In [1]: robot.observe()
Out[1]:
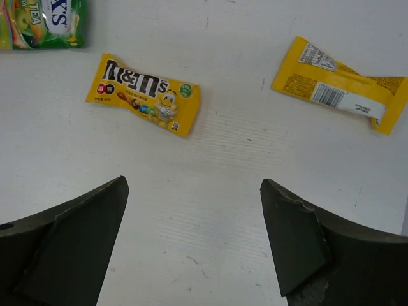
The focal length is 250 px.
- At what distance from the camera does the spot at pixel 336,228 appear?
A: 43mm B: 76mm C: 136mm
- B
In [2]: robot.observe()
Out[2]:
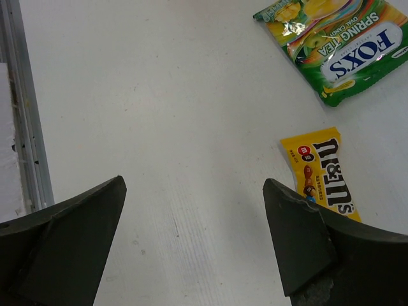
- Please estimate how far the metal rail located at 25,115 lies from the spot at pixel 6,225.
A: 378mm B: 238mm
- A
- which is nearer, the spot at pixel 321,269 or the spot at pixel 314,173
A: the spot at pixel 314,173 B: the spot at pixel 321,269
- B
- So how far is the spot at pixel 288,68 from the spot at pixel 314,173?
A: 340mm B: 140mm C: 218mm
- B
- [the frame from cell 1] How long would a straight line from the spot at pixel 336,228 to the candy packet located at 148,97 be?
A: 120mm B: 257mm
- B
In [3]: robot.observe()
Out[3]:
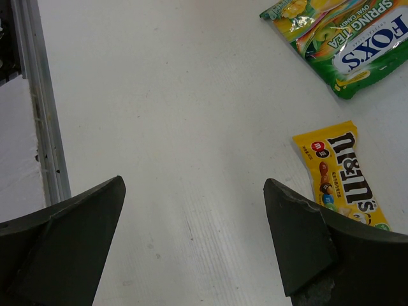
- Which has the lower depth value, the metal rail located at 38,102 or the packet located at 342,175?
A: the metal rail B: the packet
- B
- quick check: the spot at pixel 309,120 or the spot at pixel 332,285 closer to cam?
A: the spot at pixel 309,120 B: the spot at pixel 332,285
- B
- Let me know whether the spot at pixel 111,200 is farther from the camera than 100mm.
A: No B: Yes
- B
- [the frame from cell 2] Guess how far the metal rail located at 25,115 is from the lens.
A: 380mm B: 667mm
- A
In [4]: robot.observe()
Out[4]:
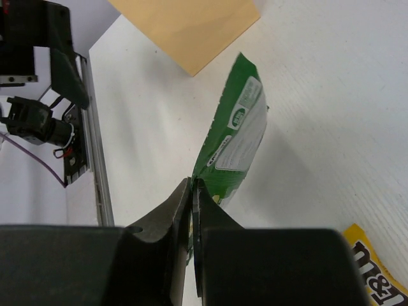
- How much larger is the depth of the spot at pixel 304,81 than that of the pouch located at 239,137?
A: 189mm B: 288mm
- A
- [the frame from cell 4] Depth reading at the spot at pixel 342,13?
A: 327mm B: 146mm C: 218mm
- A
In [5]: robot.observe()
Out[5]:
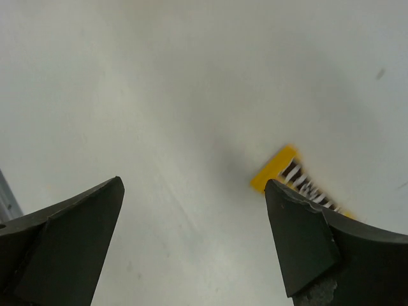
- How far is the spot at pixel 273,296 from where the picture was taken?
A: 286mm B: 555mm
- A
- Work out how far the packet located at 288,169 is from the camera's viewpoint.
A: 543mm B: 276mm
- B
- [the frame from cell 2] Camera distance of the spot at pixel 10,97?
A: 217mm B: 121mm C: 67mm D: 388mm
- D
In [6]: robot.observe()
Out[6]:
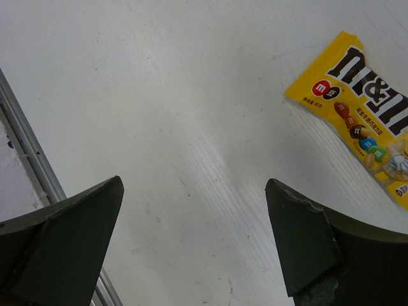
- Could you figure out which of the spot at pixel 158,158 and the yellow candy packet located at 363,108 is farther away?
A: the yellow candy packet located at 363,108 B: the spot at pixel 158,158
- B
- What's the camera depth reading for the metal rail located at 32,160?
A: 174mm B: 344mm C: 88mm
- B
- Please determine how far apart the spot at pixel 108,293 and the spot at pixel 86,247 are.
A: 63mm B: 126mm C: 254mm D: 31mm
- C
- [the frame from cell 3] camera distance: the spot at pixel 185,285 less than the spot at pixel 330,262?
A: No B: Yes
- A
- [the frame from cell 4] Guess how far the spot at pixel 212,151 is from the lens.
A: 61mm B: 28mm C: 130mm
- C
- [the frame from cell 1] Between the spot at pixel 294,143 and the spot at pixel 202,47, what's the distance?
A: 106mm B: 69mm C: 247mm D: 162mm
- D
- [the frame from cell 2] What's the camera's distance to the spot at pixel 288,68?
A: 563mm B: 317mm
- B
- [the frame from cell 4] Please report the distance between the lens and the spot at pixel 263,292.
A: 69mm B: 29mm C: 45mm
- B
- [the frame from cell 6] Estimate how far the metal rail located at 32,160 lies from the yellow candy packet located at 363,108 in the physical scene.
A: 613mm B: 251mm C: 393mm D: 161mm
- C
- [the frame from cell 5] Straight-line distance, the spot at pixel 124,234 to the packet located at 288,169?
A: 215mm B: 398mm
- A
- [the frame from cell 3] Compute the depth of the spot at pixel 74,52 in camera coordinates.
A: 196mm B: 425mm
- B
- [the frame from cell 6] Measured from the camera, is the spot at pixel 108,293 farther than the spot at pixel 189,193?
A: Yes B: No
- A
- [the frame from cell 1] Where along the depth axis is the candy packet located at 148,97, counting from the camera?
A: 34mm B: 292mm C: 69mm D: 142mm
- B
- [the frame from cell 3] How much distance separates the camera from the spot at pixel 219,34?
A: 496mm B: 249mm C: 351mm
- C
